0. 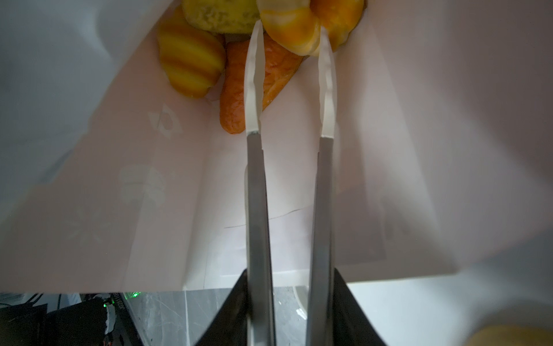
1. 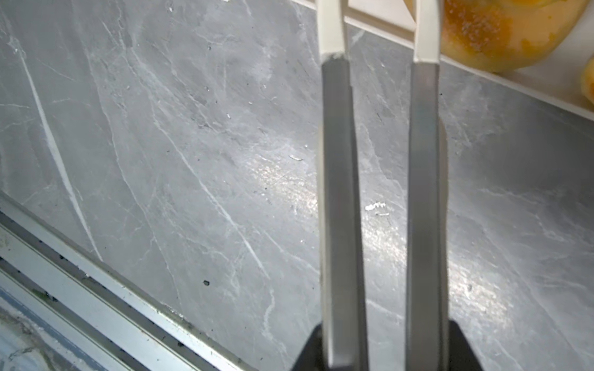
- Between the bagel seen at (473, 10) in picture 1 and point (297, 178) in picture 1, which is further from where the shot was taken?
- Point (297, 178) in picture 1 lies farther out.
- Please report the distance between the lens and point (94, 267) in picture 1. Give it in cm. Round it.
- 30 centimeters from the camera.
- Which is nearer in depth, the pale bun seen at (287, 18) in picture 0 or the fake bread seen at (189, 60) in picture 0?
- The pale bun sits closer.
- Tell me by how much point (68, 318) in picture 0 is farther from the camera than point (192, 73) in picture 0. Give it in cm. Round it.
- 9 centimeters behind.
